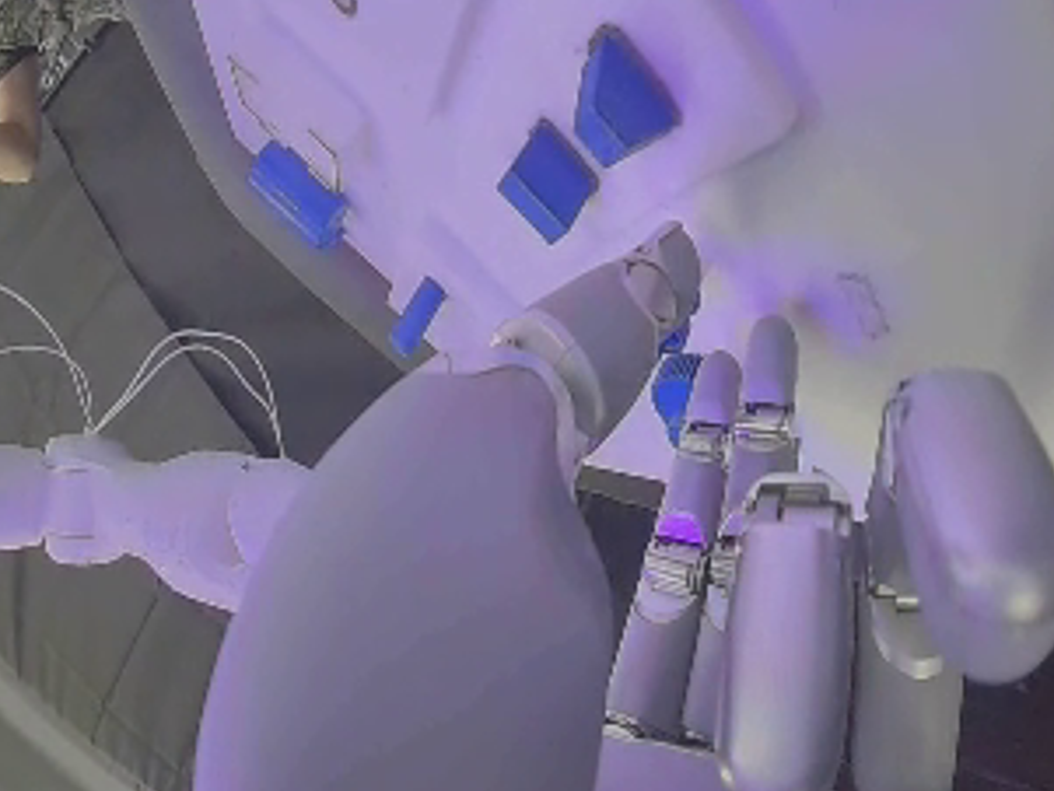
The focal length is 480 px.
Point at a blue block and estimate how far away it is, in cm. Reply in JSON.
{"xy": [625, 106], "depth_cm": 8.9}
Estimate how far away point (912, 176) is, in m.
0.078
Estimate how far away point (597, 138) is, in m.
0.092
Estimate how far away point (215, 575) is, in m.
0.311
